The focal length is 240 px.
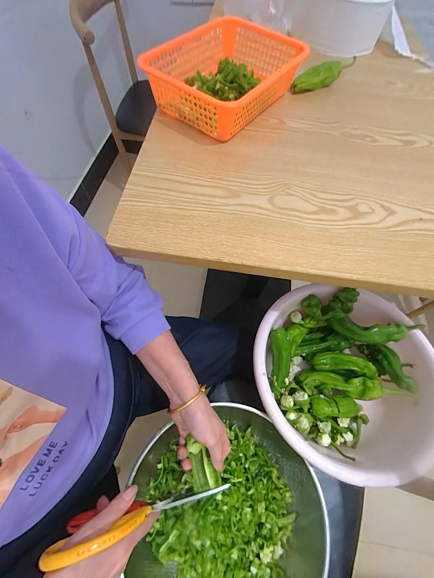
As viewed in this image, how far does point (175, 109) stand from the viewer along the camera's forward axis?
0.412 meters

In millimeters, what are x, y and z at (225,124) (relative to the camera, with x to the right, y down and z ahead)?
(13, -257, 375)

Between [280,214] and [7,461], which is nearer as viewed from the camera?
[7,461]

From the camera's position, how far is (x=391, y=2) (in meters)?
0.486

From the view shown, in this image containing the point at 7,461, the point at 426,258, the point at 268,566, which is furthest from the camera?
the point at 268,566

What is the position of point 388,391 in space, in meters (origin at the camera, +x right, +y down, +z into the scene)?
(0.331, 0.198, 0.465)

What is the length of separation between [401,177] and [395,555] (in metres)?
1.058

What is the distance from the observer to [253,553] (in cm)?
38.2

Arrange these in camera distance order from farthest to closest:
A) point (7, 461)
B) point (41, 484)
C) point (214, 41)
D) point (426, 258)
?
point (214, 41)
point (426, 258)
point (41, 484)
point (7, 461)

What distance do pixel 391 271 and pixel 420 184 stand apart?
185 millimetres

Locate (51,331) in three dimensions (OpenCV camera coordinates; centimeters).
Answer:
(-16.6, 4.3, 24.1)

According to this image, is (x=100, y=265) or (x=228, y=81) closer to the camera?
(x=100, y=265)

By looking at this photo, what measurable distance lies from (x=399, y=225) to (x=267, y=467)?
0.468 meters

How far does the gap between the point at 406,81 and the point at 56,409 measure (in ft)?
2.800

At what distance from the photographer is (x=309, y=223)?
349mm

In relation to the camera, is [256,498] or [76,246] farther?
[256,498]

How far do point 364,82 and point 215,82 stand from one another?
0.345m

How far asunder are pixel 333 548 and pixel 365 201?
0.589 m

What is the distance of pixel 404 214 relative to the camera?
358 mm

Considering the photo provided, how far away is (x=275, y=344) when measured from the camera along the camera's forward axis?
460mm

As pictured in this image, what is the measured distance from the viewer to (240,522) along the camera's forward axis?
0.379 metres

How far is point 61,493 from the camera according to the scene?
0.289 metres

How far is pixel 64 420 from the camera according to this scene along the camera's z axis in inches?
10.95
